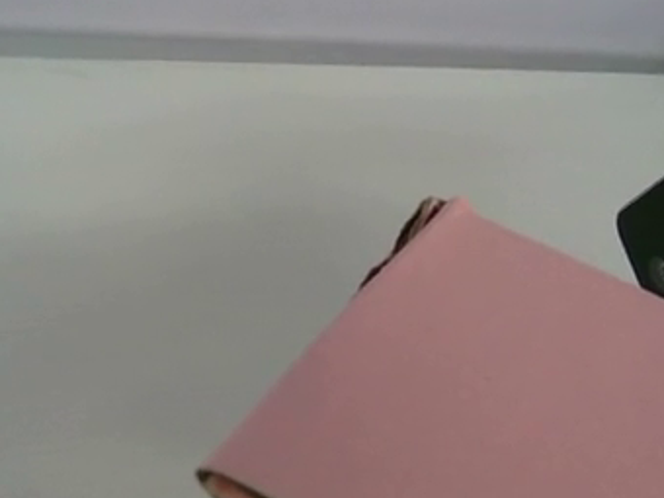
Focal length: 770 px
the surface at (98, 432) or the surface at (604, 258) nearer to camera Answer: the surface at (98, 432)
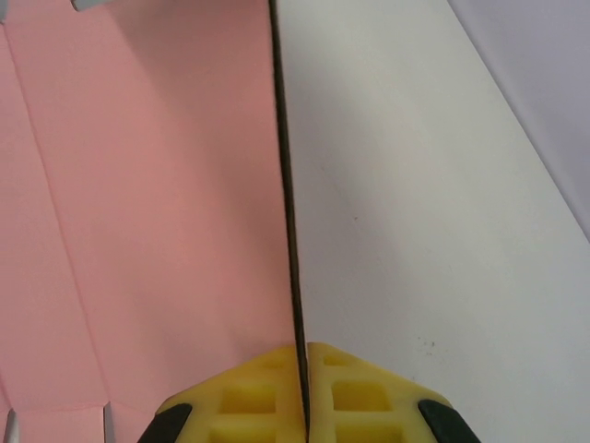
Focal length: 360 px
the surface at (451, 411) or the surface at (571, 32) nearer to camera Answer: the surface at (451, 411)
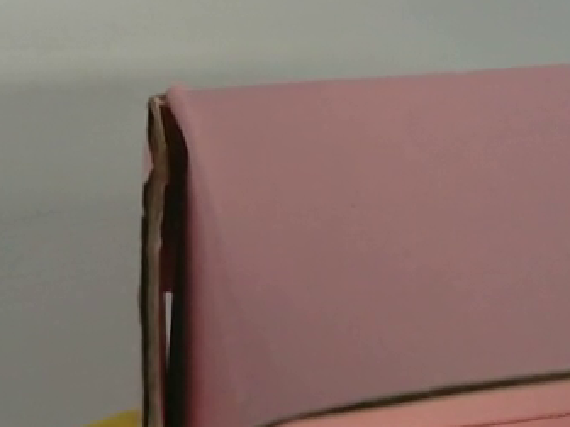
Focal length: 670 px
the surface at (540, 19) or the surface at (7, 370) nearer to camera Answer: the surface at (7, 370)
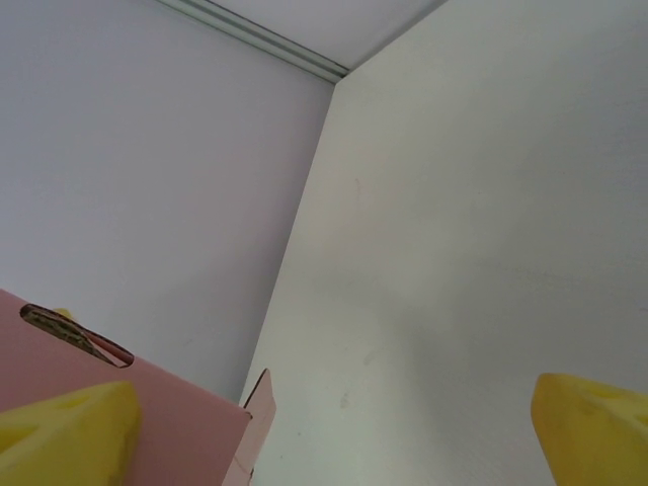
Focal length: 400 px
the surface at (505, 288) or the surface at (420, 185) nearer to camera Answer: the surface at (505, 288)
